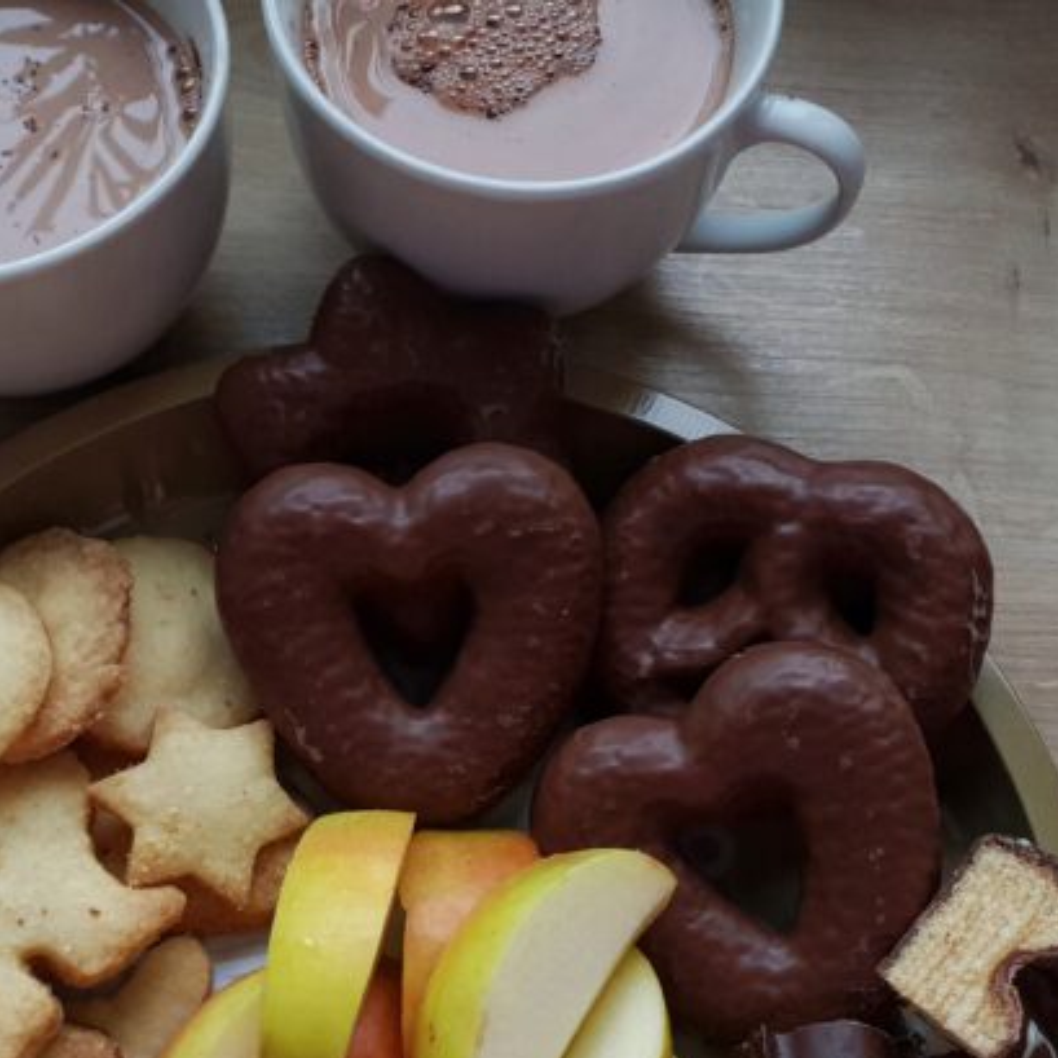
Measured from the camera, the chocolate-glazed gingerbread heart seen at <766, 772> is 53 cm away.
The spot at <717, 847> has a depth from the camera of 57 cm.
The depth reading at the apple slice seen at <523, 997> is 52 cm.
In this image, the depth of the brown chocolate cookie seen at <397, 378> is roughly 55 cm.
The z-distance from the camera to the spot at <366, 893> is 52 cm.
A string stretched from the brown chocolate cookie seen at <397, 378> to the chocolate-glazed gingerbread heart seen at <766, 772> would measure 10 cm.
